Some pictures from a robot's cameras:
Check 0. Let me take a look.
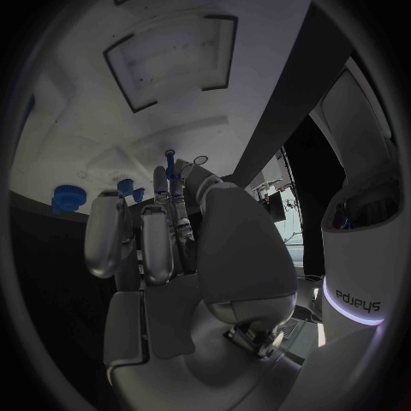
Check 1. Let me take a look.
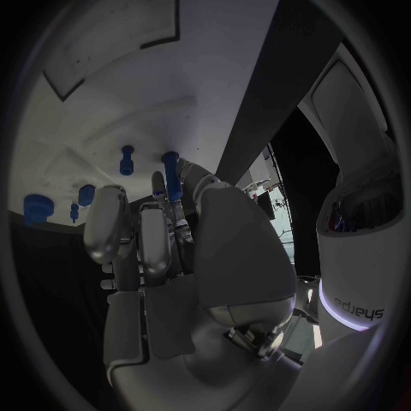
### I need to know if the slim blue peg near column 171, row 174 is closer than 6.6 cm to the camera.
nope

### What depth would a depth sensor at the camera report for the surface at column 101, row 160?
9.0 cm

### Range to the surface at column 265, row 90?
8.9 cm

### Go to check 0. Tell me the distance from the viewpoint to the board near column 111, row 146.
9.3 cm

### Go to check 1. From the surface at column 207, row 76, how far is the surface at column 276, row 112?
12.1 cm

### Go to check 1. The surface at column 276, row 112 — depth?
12.5 cm

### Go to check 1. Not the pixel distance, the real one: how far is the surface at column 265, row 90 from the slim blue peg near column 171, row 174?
13.0 cm

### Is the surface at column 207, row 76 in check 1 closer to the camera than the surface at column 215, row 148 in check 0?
yep

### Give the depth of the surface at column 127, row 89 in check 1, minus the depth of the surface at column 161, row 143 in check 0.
-6.4 cm

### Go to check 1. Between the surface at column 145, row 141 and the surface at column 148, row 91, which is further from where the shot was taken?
the surface at column 145, row 141

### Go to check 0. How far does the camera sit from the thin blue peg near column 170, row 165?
13.2 cm

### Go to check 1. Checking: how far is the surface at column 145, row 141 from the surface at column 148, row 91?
4.4 cm

